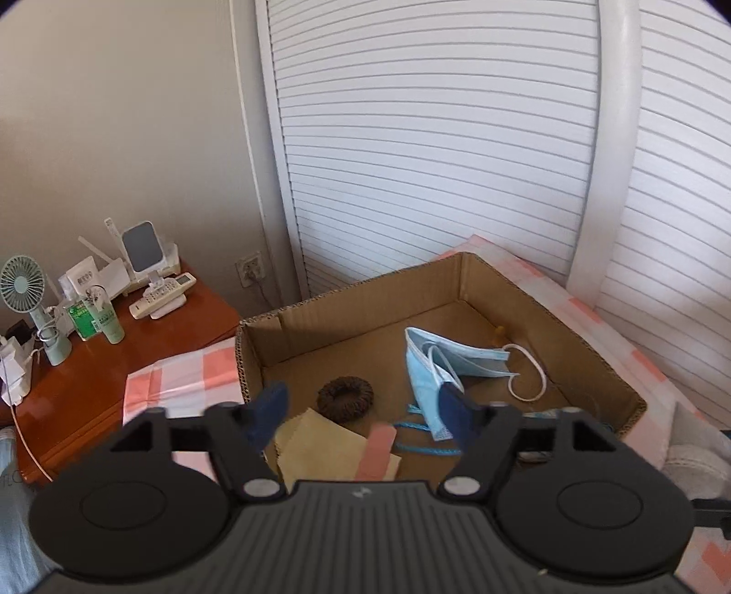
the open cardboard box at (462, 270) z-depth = 360 millimeters.
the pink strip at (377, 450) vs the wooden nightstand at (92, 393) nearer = The pink strip.
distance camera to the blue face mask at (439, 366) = 257 millimeters.
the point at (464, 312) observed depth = 361 millimeters.
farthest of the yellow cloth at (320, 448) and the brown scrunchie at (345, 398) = The brown scrunchie.
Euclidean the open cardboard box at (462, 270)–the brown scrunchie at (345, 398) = 188 millimeters.
